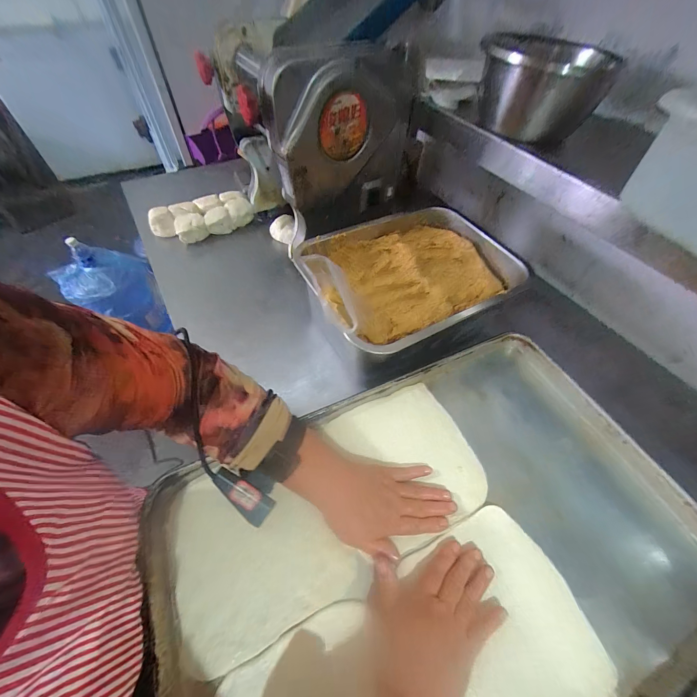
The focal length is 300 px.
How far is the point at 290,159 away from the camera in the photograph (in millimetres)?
471

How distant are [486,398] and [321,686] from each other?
385mm

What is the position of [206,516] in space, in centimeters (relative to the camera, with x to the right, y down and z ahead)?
(-16.5, 19.4, 34.6)

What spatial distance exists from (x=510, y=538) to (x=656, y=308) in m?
0.576

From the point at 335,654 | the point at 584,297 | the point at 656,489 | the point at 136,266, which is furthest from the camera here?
the point at 136,266

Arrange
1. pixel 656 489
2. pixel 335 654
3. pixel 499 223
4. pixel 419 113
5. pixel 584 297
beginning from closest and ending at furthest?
1. pixel 335 654
2. pixel 656 489
3. pixel 419 113
4. pixel 584 297
5. pixel 499 223

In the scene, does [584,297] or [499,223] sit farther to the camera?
[499,223]

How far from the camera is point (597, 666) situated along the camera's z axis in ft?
0.963

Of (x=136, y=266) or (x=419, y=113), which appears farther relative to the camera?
(x=136, y=266)

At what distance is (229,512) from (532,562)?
35.5 centimetres

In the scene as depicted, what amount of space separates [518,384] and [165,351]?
1.591 feet

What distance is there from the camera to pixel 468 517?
367 millimetres

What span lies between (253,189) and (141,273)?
88.0cm

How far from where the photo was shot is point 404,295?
53.6 centimetres

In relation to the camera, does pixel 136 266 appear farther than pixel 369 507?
Yes

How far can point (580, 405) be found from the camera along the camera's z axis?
44.5cm

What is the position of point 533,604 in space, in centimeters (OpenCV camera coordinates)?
(20.0, 27.6, 32.2)

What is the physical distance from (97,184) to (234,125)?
197.1 cm

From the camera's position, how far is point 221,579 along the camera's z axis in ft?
1.036

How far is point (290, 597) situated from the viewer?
1.033 ft

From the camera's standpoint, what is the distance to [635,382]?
575mm

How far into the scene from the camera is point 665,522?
0.364 metres

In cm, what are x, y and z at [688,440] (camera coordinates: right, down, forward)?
(58.6, 15.9, 51.5)
